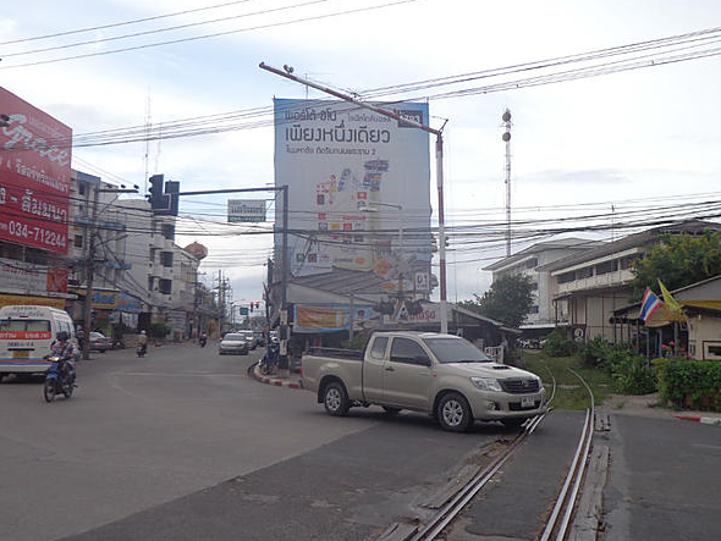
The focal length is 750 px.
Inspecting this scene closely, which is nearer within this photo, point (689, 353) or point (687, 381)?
point (687, 381)

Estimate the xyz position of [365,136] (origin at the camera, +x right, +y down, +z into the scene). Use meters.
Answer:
(0.38, -9.41, 51.91)

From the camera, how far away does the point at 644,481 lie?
9197 mm

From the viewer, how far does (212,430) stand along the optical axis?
12.9 metres

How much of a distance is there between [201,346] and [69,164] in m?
31.4

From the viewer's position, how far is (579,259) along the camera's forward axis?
6234 cm

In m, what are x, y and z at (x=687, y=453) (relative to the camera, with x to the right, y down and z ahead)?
(4.96, 2.77, 11.57)

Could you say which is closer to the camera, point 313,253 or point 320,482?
point 320,482

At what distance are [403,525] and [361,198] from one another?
45.3 m

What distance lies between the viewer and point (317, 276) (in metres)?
50.1

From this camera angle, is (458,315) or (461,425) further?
(458,315)

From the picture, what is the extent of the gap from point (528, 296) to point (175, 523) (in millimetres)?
62752

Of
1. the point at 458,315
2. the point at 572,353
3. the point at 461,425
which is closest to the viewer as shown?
the point at 461,425

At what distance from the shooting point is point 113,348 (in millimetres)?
55942

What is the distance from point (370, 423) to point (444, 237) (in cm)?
764

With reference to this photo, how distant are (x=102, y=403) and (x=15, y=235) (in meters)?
22.1

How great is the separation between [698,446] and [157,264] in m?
71.0

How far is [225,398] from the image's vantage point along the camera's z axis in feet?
62.5

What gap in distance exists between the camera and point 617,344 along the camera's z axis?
3887 centimetres

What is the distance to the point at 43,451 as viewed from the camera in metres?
10.5

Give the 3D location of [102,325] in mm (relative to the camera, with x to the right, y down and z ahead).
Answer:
(-20728, 4382, 60068)

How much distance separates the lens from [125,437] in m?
11.9

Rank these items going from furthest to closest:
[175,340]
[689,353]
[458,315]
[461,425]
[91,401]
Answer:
[175,340]
[458,315]
[689,353]
[91,401]
[461,425]
